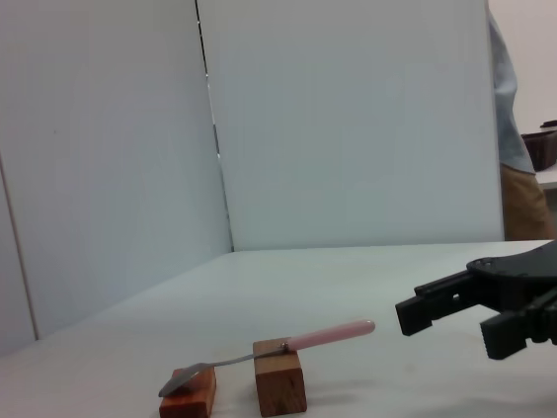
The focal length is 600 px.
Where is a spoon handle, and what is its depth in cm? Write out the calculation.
Pixel: (359, 328)
Endpoints: (288, 345), (374, 325)
Size in pixels = √((374 - 288)² + (345 - 325)²) = 88 px
Real size ≈ 5.6 cm
Distance from the camera = focal length × real size / size in pixels = 600 × 5.6 / 88 = 38.2 cm
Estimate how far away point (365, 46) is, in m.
0.776
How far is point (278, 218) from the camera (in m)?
0.892
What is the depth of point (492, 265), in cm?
32.4
